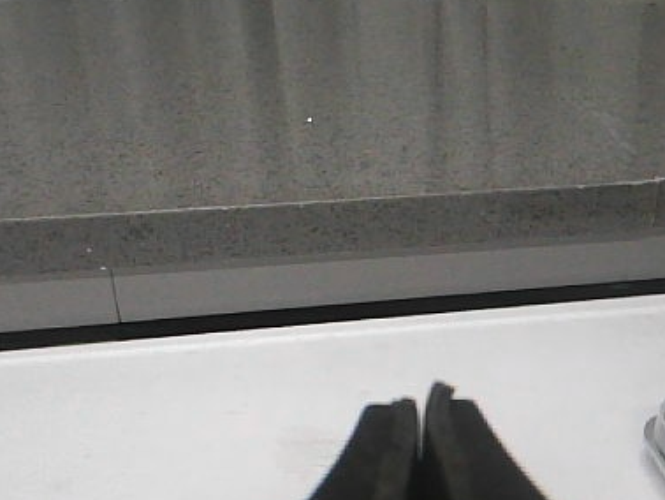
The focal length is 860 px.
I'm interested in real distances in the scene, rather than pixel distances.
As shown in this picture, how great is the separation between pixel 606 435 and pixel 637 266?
0.175 m

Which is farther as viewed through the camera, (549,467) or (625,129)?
(625,129)

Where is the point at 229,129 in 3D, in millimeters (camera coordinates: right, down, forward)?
(-80, -94, 688)

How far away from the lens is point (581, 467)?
0.470 meters

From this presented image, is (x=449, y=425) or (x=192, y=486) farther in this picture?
(x=192, y=486)

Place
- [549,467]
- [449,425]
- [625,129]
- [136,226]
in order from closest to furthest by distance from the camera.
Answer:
[449,425] → [549,467] → [136,226] → [625,129]

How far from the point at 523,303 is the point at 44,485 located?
33.9cm

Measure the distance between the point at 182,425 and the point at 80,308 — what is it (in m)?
0.128

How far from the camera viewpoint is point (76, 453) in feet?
1.662

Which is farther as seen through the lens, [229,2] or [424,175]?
[229,2]

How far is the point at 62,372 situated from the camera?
57.6cm

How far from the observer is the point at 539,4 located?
1.047 m

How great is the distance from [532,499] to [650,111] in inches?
26.32

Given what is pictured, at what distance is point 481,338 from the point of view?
0.583 m

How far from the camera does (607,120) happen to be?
0.677 m

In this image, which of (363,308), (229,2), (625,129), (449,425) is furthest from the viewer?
(229,2)

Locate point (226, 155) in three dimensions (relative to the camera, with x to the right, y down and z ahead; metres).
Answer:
(-0.077, -0.068, 0.640)

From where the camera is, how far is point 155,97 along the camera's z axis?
762 millimetres

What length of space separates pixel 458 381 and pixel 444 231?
103mm

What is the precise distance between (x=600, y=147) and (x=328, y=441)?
0.997 ft

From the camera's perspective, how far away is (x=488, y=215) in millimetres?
575

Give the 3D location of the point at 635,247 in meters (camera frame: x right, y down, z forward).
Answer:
(0.221, -0.002, 0.612)

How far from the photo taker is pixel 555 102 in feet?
2.361
